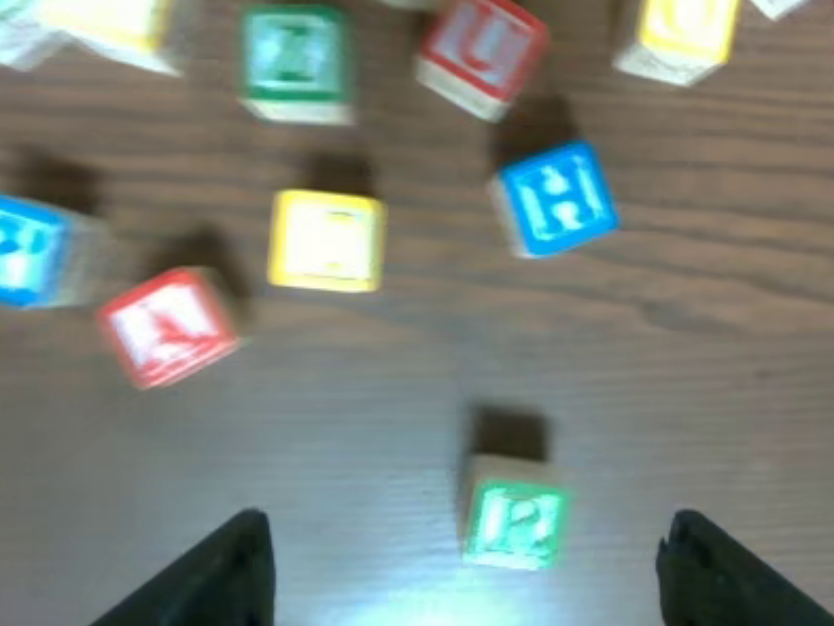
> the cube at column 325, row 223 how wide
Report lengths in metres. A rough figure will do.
0.03 metres
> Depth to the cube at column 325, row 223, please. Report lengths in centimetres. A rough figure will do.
22 centimetres
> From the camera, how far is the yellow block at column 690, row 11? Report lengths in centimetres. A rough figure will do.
22 centimetres
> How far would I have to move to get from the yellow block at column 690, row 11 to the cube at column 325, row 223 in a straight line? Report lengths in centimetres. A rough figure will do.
14 centimetres
